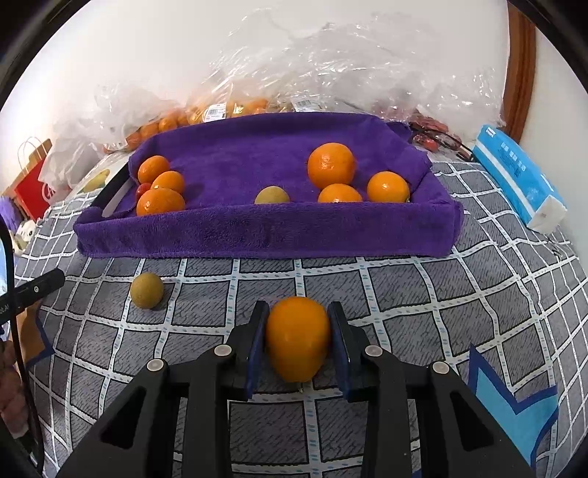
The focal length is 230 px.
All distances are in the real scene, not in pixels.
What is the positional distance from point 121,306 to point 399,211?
0.669 feet

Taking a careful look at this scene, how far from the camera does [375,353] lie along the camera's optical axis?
0.243 feet

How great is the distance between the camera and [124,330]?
0.114 meters

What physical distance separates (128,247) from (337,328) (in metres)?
0.166

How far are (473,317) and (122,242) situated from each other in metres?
0.262

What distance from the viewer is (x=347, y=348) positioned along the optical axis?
0.259ft

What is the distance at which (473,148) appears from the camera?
0.778 feet

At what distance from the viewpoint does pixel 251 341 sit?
0.083m

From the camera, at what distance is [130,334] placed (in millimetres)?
112

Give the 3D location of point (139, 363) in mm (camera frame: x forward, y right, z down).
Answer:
(99, -96, 68)

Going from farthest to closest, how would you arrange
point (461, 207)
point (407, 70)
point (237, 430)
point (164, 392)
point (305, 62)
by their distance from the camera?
point (305, 62) → point (407, 70) → point (461, 207) → point (237, 430) → point (164, 392)

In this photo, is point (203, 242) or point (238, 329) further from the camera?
point (203, 242)

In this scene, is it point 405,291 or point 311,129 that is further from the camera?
point 311,129

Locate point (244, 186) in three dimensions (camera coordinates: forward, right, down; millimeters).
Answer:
(202, -50, -59)

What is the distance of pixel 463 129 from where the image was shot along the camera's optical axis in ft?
0.952

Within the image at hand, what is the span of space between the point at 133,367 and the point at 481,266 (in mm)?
252

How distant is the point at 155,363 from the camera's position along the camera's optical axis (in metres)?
0.063
